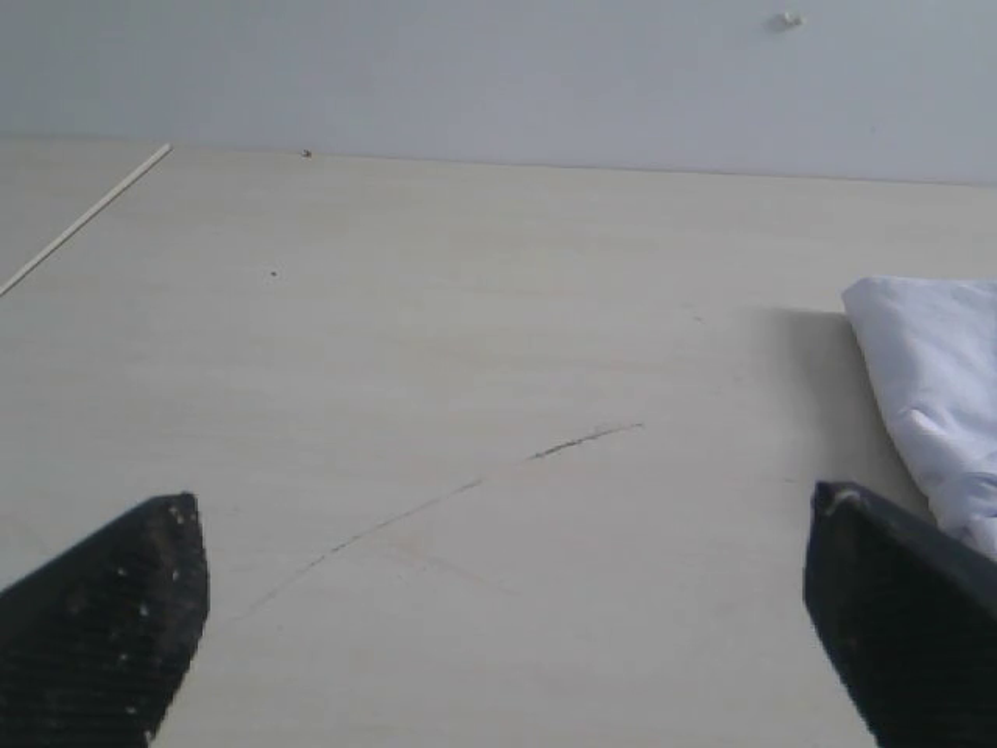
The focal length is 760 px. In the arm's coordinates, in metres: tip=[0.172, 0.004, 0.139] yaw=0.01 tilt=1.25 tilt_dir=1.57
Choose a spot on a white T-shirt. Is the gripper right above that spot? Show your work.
White T-shirt: pixel (943, 391)
Spot straight below the gripper: below the image
Error right in the image ≈ 0.221 m
Error up in the image ≈ 0.206 m
Image right, in the arm's axes = (cos(yaw), sin(yaw)) = (cos(0.01), sin(0.01)) = (1.000, 0.010)
Image up, in the arm's axes = (-sin(yaw), cos(yaw)) = (-0.010, 1.000)
Move = error right * image right + error up * image up = 0.221 * (1.000, 0.010) + 0.206 * (-0.010, 1.000) = (0.219, 0.208) m
Goal = tip + move = (0.172, 0.004) + (0.219, 0.208) = (0.391, 0.212) m
Length of the move = sqrt(0.219^2 + 0.208^2) = 0.302 m
Lined up (within 0.02 m)? 0.302 >= 0.02, so no
